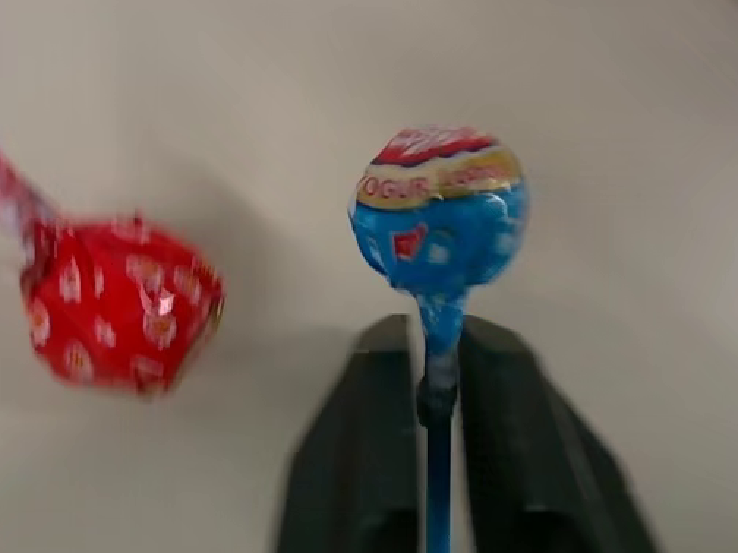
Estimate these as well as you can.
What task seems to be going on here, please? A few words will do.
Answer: Picking up a wrapped lollipop
i need the depth for the spot at (469,467)
Answer in a sentence.
Answer: From where the picture was taken, the spot at (469,467) is about 8.1 cm away.
depth from camera for the spot at (478,511)
Answer in a sentence.
Answer: From the lens, the spot at (478,511) is about 7.6 cm away.
Looking at this photo, is the spot at (500,416) farther from the camera than the spot at (60,234)?
Answer: No.
What's the z-distance of the blue lollipop at (440,209) from the camera? Answer in a sentence.
Answer: The camera sees the blue lollipop at (440,209) at a depth of 8.2 cm.
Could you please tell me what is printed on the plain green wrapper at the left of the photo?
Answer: The wrapper at the left is actually red with a pale printed pattern, not plain green.
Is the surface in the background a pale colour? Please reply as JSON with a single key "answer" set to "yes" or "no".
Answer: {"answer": "yes"}
